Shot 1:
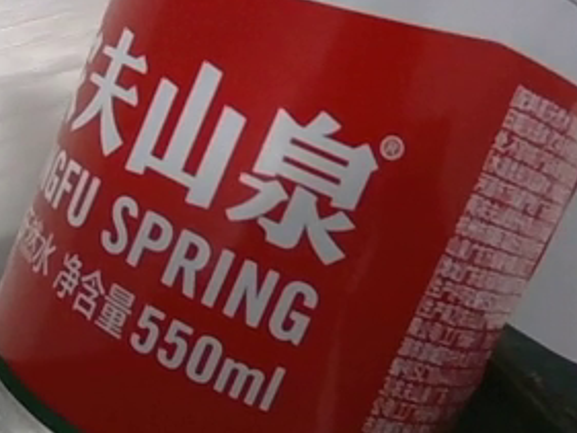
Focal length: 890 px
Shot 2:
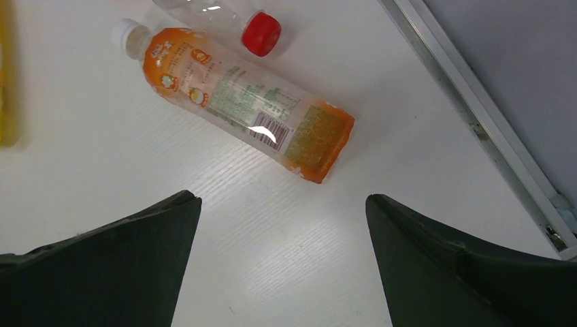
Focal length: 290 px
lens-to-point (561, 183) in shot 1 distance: 0.100 m
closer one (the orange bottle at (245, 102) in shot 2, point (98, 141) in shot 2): the orange bottle at (245, 102) in shot 2
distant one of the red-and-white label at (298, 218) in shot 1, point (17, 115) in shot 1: point (17, 115) in shot 1
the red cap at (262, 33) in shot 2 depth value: 0.236 m
